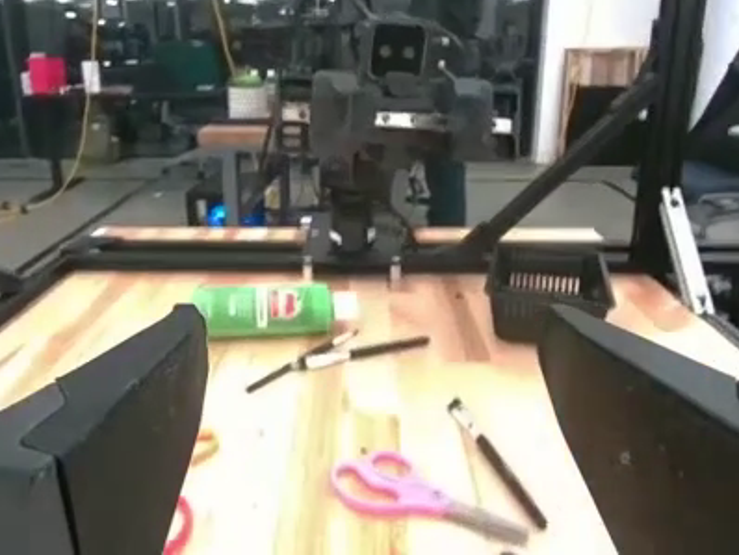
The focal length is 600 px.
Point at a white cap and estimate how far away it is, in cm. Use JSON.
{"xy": [346, 303], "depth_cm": 59.3}
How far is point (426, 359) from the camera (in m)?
0.540
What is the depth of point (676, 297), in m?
0.653
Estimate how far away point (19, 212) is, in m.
3.692
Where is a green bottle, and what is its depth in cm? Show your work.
Location: (283, 310)
Opposite edges: (275, 284), (276, 334)
Apparent size = √((276 - 275)² + (334 - 284)²) = 50 px
Real size ≈ 4.7 cm
Depth = focal length × real size / apparent size = 600 × 4.7 / 50 = 56.4 cm
